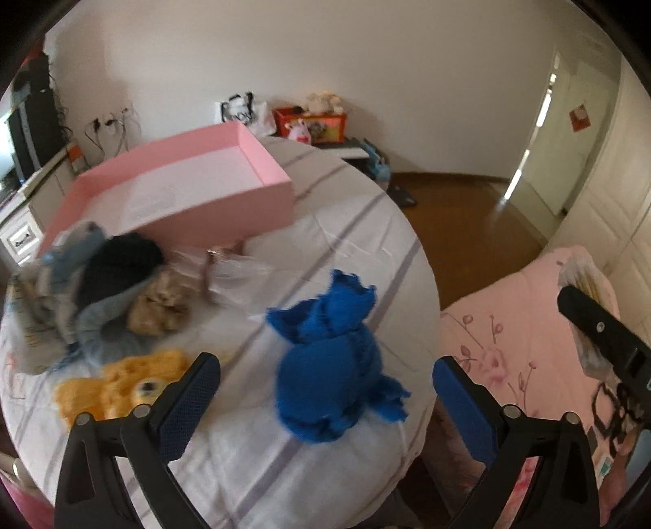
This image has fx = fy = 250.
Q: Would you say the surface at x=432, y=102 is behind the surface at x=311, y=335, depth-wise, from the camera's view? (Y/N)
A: Y
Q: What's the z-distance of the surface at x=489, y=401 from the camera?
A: 66 millimeters
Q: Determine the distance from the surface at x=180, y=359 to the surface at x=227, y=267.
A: 63 millimeters
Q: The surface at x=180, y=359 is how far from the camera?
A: 106 millimeters
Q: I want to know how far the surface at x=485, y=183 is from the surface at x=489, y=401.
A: 2830 millimeters
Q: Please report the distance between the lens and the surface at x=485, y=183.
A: 2109 millimeters
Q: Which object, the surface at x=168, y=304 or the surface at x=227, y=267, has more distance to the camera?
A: the surface at x=227, y=267
